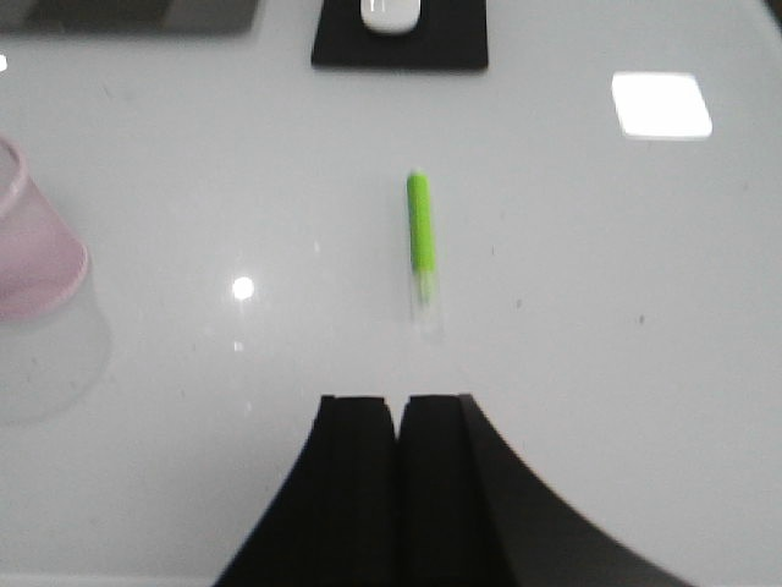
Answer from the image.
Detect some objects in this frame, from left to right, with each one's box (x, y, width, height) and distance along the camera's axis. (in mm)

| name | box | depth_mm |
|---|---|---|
| pink cup | [0, 137, 88, 183] | 386 |
| black mouse pad | [312, 0, 177, 71] | 575 |
| green pen | [407, 170, 34, 161] | 407 |

